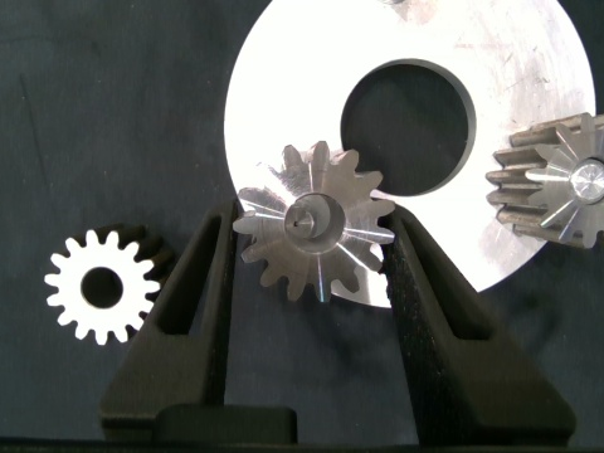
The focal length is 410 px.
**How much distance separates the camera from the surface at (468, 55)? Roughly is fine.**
157 mm

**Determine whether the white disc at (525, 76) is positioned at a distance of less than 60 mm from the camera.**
no

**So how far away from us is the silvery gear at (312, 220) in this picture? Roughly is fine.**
107 mm

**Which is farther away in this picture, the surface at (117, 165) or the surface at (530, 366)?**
the surface at (117, 165)

